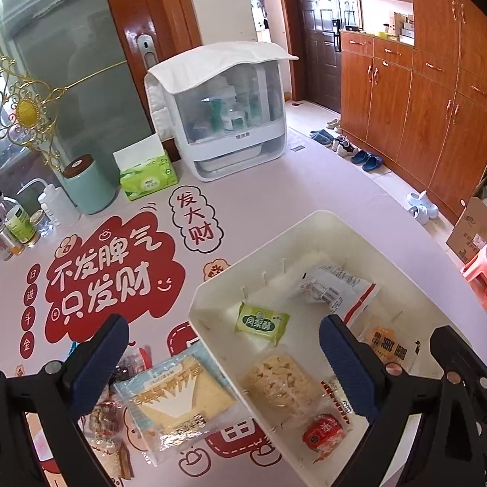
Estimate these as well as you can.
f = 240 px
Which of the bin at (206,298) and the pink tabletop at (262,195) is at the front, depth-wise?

The bin is closer.

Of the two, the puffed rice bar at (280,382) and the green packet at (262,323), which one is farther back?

I'd go with the green packet.

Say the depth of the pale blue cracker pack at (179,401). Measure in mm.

It's about 254 mm away.

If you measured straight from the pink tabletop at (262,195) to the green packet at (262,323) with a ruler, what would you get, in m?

They're about 0.285 m apart.

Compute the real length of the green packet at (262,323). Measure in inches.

I make the green packet at (262,323) about 2.7 in.

